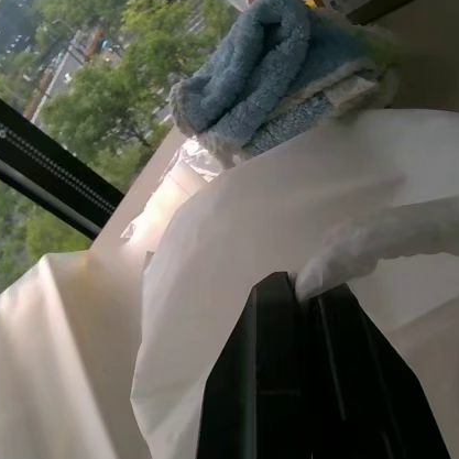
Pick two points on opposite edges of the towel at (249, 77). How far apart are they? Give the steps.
True size ≈ 14.0 cm
Endpoints: (172, 108), (367, 31)
Size in the image = √((367 - 172)² + (108 - 31)²) = 210 px
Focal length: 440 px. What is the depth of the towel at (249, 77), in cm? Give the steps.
Depth = focal length · true size / size in the image = 440 · 14.0 / 210 = 29.3 cm
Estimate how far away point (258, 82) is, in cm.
27.5
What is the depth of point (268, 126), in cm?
28.3
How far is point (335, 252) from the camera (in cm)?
7.6
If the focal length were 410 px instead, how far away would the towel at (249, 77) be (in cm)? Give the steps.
Depth = focal length · true size / size in the image = 410 · 14.0 / 210 = 27.3 cm
